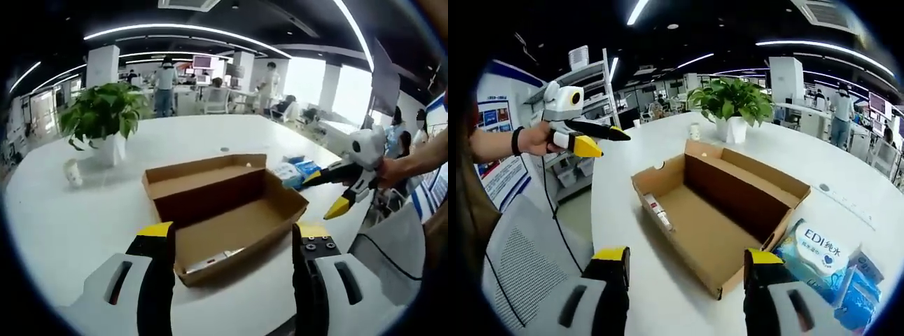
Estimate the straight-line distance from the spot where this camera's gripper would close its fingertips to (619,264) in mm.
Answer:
75

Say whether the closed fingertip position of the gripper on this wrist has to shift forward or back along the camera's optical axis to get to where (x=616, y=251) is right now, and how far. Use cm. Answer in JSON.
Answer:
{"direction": "back", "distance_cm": 3.6}

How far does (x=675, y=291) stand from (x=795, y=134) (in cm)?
96.6

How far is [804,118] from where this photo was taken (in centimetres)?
200.7

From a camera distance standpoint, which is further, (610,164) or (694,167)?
(610,164)

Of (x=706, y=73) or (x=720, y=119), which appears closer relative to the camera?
(x=720, y=119)

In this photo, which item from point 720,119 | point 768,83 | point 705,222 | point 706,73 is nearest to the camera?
point 705,222

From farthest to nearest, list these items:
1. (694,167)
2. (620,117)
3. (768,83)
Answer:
(768,83) > (620,117) > (694,167)

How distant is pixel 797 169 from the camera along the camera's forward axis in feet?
1.315

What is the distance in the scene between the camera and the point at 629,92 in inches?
194.33

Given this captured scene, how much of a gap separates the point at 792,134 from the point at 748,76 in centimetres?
574.1

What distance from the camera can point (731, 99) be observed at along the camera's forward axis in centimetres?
51.1

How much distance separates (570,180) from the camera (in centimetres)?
179.6

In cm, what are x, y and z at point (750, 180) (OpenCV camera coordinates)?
(15.9, -0.1, 34.3)

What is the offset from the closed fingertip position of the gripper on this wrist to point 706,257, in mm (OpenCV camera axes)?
(21, 74, 95)

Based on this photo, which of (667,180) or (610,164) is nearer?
(667,180)

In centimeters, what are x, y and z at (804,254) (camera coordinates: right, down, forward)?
(15.5, 9.7, 13.1)

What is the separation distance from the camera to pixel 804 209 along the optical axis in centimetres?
26.4

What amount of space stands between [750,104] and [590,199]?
6.919 feet

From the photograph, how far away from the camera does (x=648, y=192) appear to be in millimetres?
359

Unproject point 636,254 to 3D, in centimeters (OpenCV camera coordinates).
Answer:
(-9.7, 14.1, 24.6)

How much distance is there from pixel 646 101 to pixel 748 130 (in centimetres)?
573.0

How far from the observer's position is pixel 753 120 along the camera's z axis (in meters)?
0.538

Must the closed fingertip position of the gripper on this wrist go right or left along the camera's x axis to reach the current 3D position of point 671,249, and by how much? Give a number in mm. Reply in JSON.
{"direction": "left", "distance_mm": 40}

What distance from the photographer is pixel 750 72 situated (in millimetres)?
4274

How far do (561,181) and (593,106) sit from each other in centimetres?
132.0

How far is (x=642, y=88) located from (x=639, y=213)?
20.754ft
